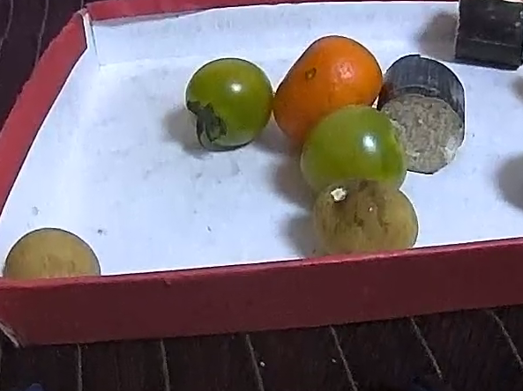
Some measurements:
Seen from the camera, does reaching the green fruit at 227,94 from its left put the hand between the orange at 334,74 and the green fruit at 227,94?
no
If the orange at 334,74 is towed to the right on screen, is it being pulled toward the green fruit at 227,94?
no
